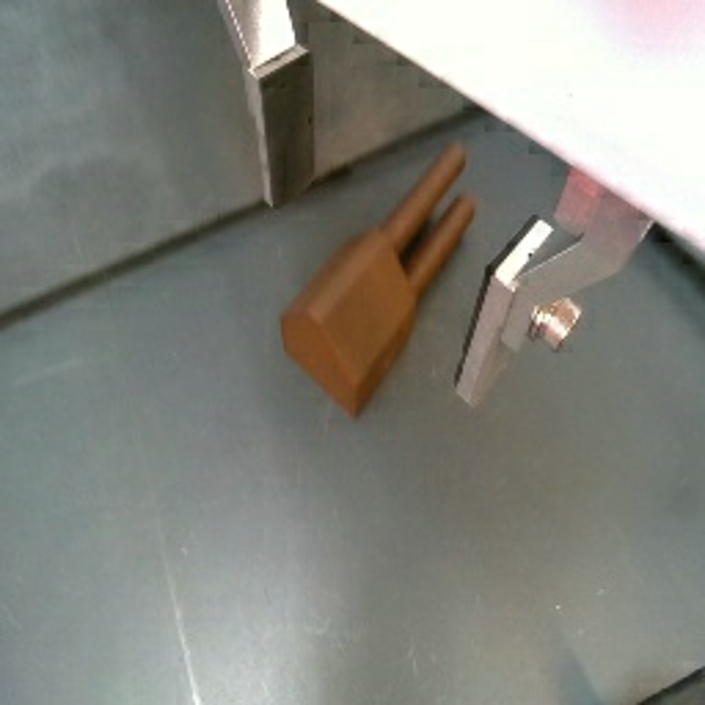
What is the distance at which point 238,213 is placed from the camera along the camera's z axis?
217 mm

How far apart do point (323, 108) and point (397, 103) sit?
42mm

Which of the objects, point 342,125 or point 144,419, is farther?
point 342,125

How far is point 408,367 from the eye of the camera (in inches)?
7.31

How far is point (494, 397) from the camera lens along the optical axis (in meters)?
0.179

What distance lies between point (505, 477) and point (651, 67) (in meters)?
0.125

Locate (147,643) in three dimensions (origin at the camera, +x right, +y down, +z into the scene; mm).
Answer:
(-65, 71, 141)

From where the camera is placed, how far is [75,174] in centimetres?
19.0

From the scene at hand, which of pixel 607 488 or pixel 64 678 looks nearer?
pixel 64 678

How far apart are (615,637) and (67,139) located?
25.8 centimetres

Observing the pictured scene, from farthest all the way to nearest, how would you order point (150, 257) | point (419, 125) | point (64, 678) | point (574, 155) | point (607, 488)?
point (419, 125), point (150, 257), point (607, 488), point (64, 678), point (574, 155)

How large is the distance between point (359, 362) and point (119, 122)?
0.137 m

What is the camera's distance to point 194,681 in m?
0.136

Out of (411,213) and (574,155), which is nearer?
(574,155)

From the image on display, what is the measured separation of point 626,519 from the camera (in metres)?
0.158

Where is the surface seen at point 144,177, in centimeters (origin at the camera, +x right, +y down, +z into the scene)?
(-9.3, -6.2, 19.9)

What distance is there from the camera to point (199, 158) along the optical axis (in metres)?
0.205

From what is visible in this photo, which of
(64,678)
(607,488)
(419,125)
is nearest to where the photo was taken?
(64,678)

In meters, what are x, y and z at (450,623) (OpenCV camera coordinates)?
(0.035, 0.067, 0.143)

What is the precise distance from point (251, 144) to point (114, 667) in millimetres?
173

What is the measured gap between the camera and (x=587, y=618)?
0.144 metres

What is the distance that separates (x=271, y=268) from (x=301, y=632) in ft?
0.402

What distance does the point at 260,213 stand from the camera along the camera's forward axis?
22.5 cm
